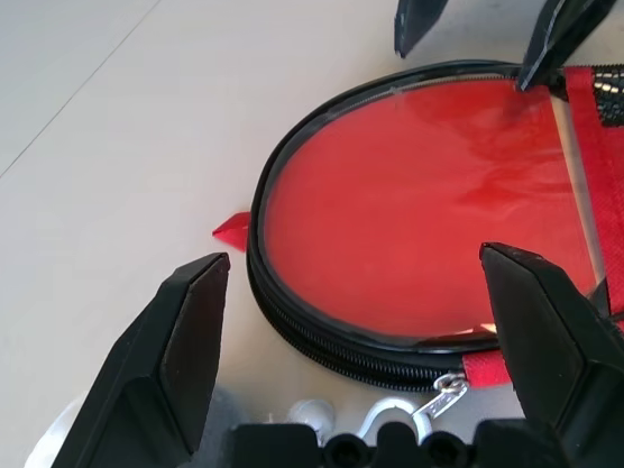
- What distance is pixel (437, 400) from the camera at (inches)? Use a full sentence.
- The camera is separated from pixel (437, 400) by 6.2 in.
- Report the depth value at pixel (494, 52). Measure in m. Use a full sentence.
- The range from the camera to pixel (494, 52) is 0.275 m.
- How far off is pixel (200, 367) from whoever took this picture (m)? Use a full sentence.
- Pixel (200, 367) sits 0.097 m from the camera.
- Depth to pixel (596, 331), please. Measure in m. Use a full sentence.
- In camera coordinates, pixel (596, 331) has a depth of 0.076 m.
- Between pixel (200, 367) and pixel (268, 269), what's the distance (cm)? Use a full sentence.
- The vector from pixel (200, 367) to pixel (268, 269) has a length of 10.3 cm.
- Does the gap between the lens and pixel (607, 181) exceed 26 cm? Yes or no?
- no
